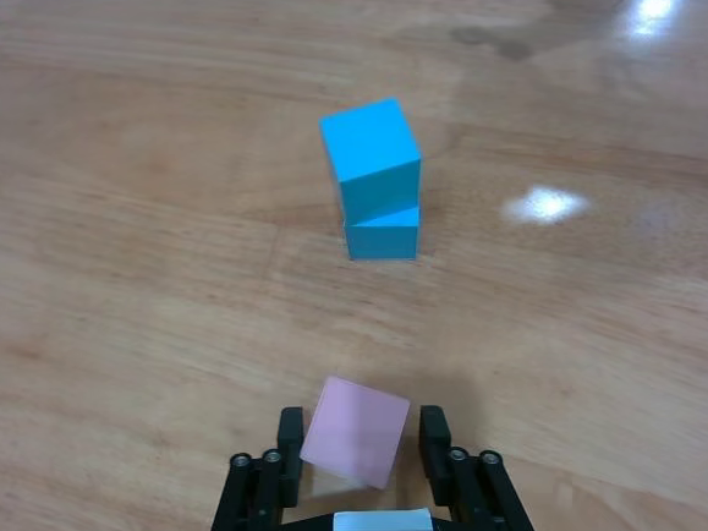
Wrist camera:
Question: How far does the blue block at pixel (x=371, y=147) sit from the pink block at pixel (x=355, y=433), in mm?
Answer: 99 mm

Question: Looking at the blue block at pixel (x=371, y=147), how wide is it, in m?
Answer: 0.031 m

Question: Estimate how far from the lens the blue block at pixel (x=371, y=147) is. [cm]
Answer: 17.0 cm

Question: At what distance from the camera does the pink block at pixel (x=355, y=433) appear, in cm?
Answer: 16.1 cm

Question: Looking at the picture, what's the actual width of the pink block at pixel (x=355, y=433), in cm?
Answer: 2.9 cm

